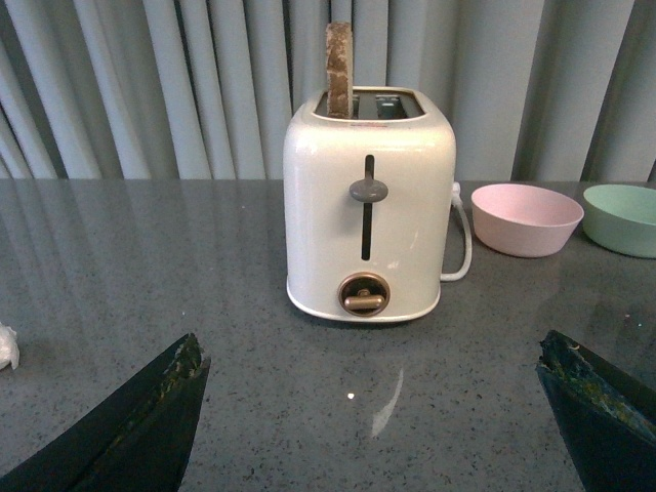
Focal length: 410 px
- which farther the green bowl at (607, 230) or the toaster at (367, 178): the green bowl
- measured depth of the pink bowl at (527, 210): 0.500 m
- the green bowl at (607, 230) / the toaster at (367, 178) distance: 0.332 m
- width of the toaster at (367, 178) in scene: 0.120 m
